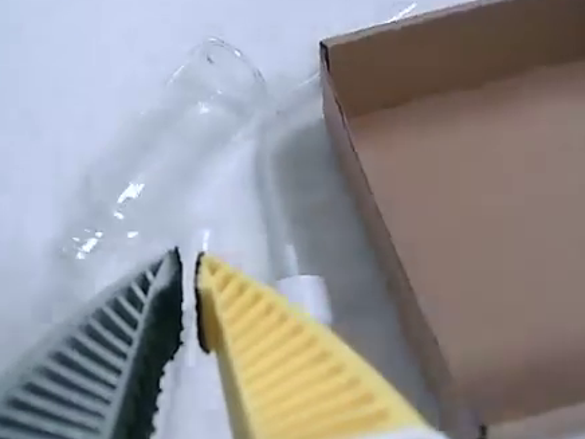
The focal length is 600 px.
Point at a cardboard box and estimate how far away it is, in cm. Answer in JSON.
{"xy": [490, 121], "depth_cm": 27.6}
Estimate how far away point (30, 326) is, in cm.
25.7
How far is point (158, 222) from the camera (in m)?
0.274
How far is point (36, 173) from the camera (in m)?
0.297
